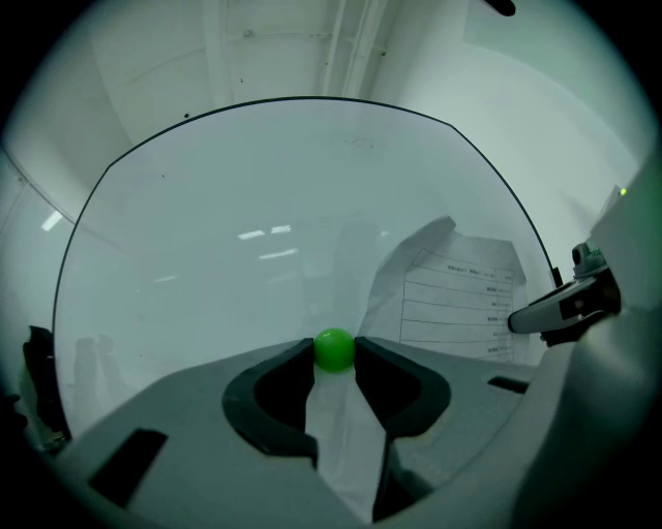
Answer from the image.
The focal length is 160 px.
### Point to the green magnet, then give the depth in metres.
(x=334, y=349), 0.102 metres

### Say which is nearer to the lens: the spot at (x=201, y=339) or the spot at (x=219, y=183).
The spot at (x=201, y=339) is closer to the camera.

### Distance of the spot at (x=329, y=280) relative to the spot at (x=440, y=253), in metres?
Roughly 0.109 metres.

